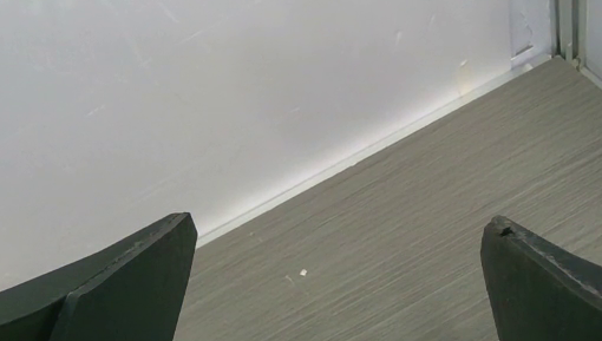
Q1. Tell me how far into the scene the point at (346, 199) sits, measured from the camera.
A1. ~605 mm

Q2. The point at (589, 56) and the point at (18, 2): which one is nearer to the camera?
A2. the point at (18, 2)

Q3. Where along the depth axis is the point at (15, 157), counting from the camera?
A3. ~533 mm

Q4. Depth of the point at (120, 131) from the viewer?
A4. ~545 mm

